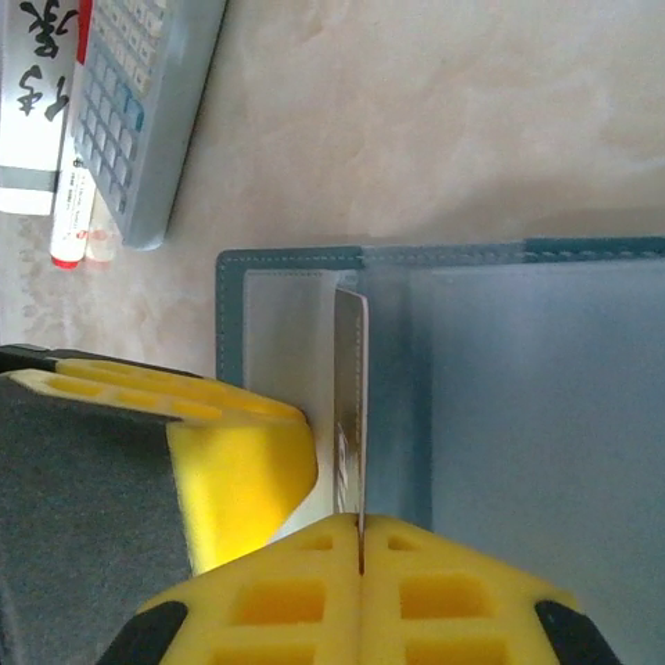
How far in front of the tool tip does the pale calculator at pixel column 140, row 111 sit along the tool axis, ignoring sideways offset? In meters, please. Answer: 0.123 m
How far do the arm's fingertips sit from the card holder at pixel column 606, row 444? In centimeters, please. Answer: 4.4 cm
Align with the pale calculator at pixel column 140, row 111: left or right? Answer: Left
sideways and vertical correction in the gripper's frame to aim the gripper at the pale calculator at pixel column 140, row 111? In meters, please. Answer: Left by 0.070 m, up by 0.062 m
